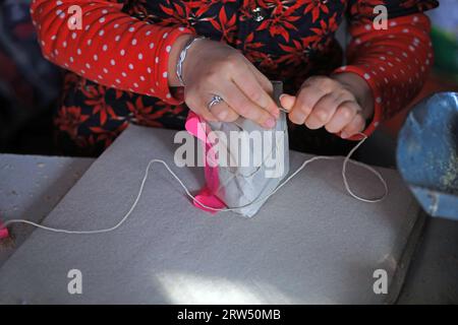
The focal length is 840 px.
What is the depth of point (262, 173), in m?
0.920
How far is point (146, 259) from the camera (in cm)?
87.8
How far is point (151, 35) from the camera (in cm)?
98.1
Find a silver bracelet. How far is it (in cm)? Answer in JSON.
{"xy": [184, 57], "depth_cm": 94.7}
